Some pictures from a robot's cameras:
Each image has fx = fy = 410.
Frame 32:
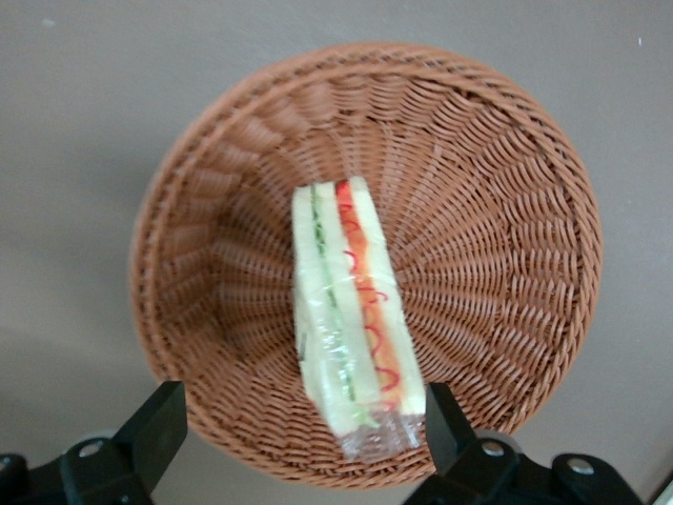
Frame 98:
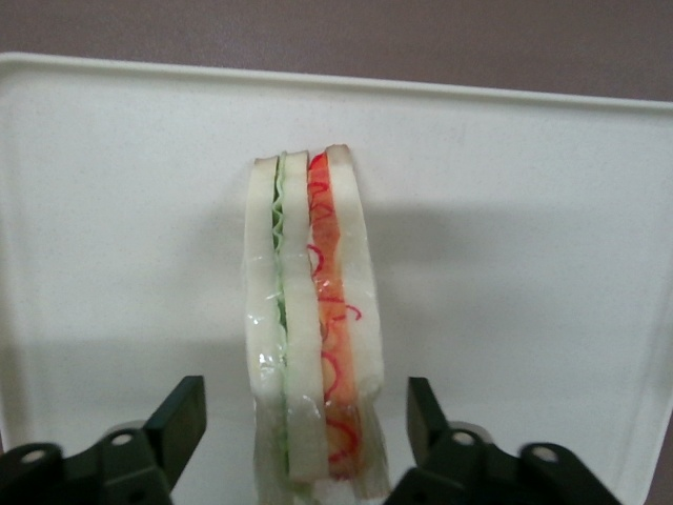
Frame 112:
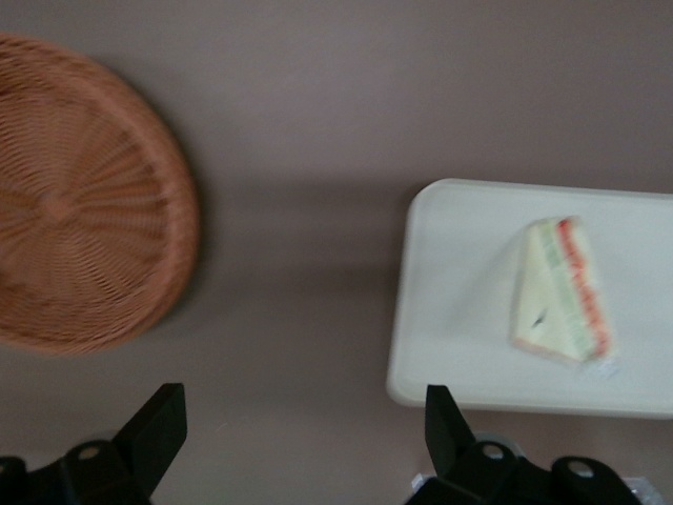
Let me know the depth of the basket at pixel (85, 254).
Close to 16.7 inches.
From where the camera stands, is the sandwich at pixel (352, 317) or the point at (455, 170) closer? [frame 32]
Looks like the sandwich at pixel (352, 317).
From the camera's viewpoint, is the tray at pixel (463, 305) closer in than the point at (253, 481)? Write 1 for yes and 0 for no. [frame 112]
1
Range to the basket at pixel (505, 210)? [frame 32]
Maybe 11.4 inches.
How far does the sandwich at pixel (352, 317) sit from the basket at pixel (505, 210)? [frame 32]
That's roughly 5.9 inches.
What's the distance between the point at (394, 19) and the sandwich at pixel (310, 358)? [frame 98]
Roughly 6.2 inches in a straight line.
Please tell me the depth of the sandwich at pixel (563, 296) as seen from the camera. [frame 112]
I'd say 17.2 inches.
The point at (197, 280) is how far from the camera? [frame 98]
Depth: 8.3 inches.
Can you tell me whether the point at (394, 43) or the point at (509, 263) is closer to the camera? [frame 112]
The point at (394, 43) sits closer.
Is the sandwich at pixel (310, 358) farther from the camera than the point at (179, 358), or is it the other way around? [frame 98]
The point at (179, 358) sits farther back.
